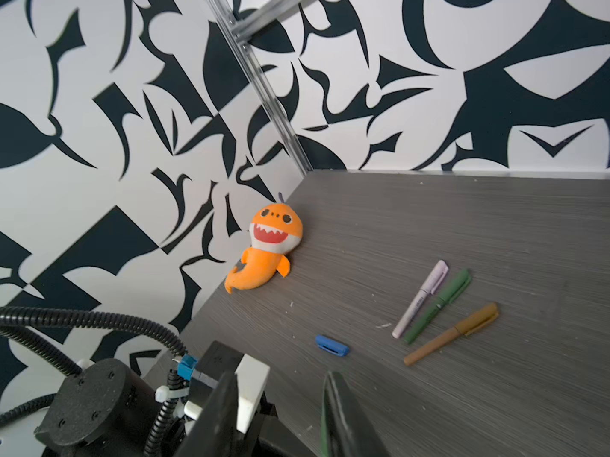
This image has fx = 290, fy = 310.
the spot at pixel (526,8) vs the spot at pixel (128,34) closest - The spot at pixel (526,8).
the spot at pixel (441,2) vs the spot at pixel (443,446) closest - The spot at pixel (443,446).
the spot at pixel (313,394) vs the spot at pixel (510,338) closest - The spot at pixel (510,338).
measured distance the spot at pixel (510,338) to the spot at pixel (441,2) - 0.46 m.
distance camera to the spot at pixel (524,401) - 0.33 m.
